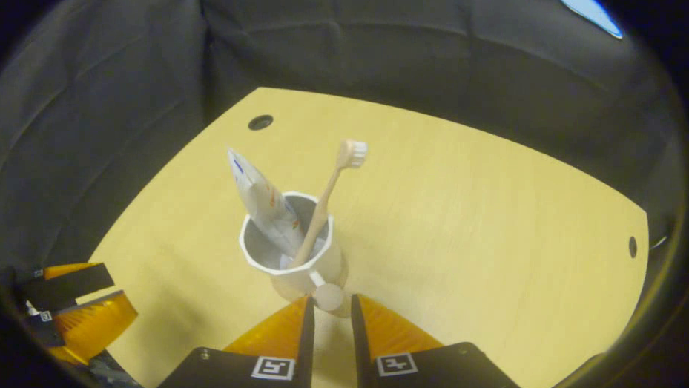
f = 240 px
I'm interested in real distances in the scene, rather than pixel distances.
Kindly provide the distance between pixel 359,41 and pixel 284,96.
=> roughly 214 mm
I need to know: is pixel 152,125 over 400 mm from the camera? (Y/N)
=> Y
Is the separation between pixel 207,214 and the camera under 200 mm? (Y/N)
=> N
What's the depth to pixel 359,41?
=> roughly 403 mm
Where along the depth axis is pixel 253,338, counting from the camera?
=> roughly 83 mm
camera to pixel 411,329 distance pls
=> roughly 95 mm
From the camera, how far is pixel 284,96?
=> roughly 494 mm
